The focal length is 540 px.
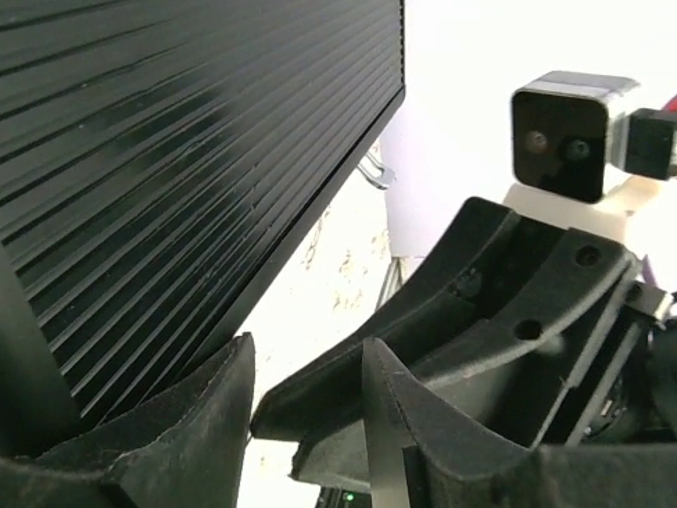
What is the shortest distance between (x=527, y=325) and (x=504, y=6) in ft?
1.229

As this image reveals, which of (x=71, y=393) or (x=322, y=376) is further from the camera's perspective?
(x=322, y=376)

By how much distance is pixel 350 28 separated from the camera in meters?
0.205

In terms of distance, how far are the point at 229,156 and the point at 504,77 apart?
0.432 m

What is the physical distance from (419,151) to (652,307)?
414 mm

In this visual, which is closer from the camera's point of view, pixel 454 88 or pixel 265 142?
pixel 265 142

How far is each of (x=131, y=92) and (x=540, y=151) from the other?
0.170 m

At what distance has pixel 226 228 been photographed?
12.8 cm

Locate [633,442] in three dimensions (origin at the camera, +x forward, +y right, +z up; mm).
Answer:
(250, 138, -88)

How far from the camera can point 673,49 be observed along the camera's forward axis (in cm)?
44.8

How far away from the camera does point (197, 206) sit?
115mm

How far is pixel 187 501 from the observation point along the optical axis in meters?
0.081

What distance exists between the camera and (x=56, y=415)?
0.083m

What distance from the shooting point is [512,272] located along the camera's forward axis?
0.661 ft

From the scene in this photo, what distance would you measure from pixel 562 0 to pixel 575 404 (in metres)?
0.377

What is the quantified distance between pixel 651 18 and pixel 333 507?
48.6 centimetres

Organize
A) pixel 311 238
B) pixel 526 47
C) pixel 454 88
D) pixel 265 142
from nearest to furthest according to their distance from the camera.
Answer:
pixel 265 142
pixel 311 238
pixel 526 47
pixel 454 88

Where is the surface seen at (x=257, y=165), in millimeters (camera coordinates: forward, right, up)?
(141, -21, 23)

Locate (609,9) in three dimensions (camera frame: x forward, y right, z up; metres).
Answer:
(0.440, 0.215, 0.194)

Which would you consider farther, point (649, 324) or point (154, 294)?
point (649, 324)

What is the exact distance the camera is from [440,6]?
469 mm

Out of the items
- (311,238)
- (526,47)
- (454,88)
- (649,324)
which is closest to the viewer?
(649,324)

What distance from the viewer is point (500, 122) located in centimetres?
53.1
